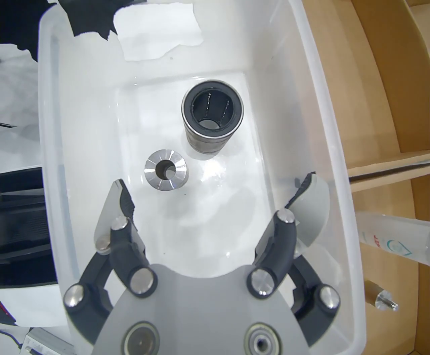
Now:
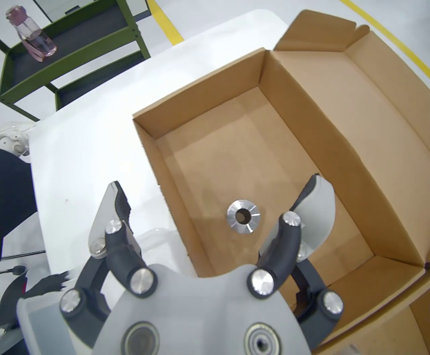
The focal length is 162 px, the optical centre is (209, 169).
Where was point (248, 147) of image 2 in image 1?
[326, 23]
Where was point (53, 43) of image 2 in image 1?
out of view
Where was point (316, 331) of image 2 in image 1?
on the gripper
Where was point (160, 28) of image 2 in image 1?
out of view
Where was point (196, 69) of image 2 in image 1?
out of view
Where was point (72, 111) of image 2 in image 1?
out of view
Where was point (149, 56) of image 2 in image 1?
out of view
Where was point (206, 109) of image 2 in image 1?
out of view
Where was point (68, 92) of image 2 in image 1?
out of view
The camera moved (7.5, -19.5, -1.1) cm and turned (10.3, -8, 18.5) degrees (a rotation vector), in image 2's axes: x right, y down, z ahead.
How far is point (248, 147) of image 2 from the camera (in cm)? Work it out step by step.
Match in image 1: (326, 23)
Lens distortion: too large to triangulate
Depth ≈ 24.8 cm
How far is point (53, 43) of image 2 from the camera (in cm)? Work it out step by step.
Match in image 1: out of view, so can't triangulate
Depth ≈ 66.0 cm
